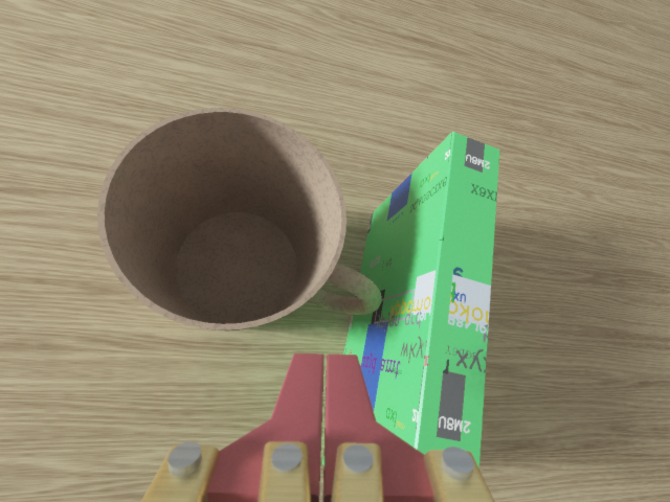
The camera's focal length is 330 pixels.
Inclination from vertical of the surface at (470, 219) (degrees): 90 deg
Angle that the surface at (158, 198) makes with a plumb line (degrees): 2 deg
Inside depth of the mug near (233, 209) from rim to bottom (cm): 10.4cm
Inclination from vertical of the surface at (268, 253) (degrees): 90 deg
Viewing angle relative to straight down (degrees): 21 deg
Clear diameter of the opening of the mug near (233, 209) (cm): 8.6cm
